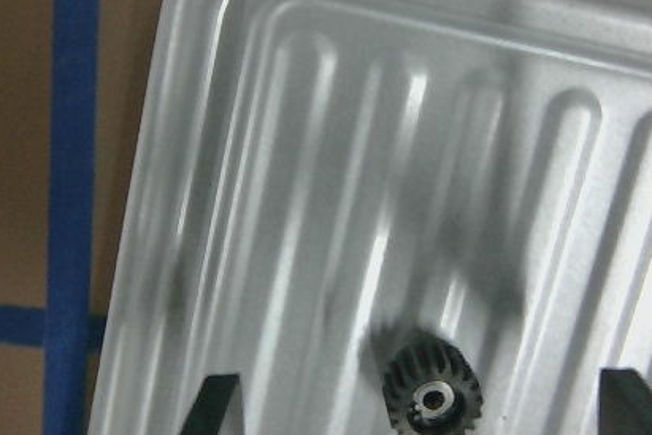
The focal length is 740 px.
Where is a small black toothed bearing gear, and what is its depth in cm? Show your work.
Position in the image: (432, 388)
Edge pixels: (388, 411), (475, 376)
Apparent size = √((475 - 388)² + (411 - 376)²) = 94 px
True size ≈ 2.1 cm
Depth = focal length × true size / apparent size = 740 × 2.1 / 94 = 16.5 cm
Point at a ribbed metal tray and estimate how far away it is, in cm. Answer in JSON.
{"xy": [559, 162], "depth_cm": 16.6}
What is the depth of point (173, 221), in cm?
16.6
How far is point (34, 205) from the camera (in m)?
0.167
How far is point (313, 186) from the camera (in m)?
0.166
